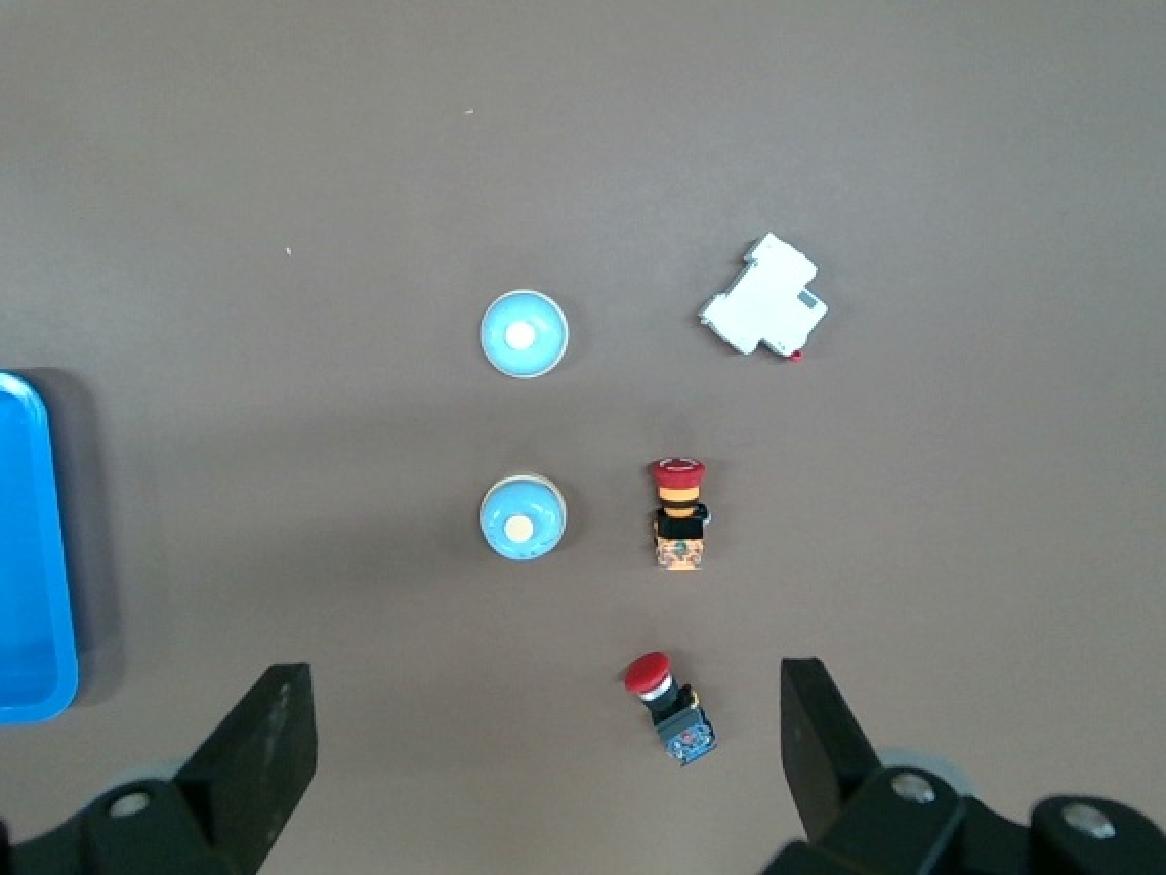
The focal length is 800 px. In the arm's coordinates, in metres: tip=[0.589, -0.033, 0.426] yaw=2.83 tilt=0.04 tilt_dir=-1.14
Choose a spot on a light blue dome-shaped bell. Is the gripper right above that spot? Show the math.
Light blue dome-shaped bell: at (523, 511)
Going straight down, the gripper lands at: (595, 417)
Gap right in the image ~ -0.051 m
Gap up in the image ~ -0.063 m
Image right, in the arm's axes = (cos(yaw), sin(yaw)) = (cos(2.83), sin(2.83)) = (-0.952, 0.307)
Image up, in the arm's axes = (-sin(yaw), cos(yaw)) = (-0.307, -0.952)
Move = gap right * image right + gap up * image up = -0.051 * (-0.952, 0.307) + (-0.063) * (-0.307, -0.952) = (0.068, 0.044) m
Goal = tip + move = (0.589, -0.033) + (0.068, 0.044) = (0.657, 0.011) m
Length of the move = sqrt(0.068**2 + 0.044**2) = 0.081 m
Lined up (within 0.02 m)? 0.081 >= 0.02, so no
